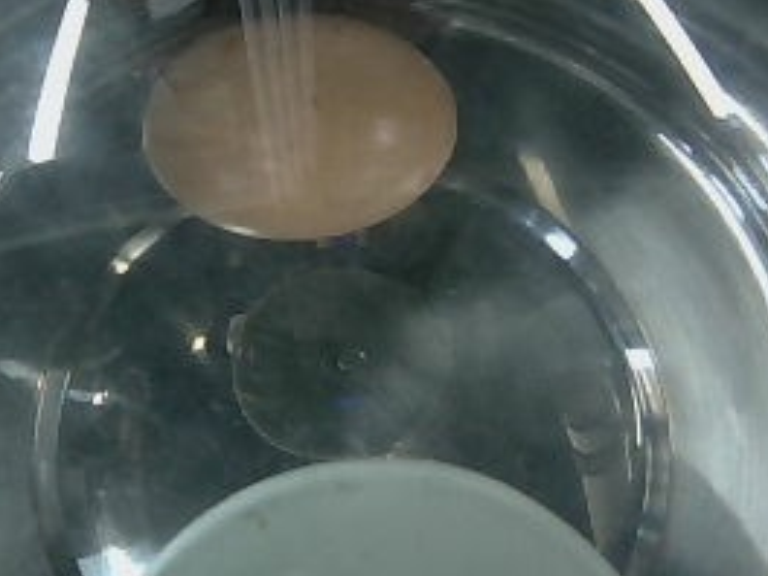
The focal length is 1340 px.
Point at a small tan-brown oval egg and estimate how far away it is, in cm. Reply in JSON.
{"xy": [304, 129], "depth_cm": 24.6}
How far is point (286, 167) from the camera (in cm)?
24.9
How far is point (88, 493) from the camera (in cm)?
29.4
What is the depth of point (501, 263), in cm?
28.9
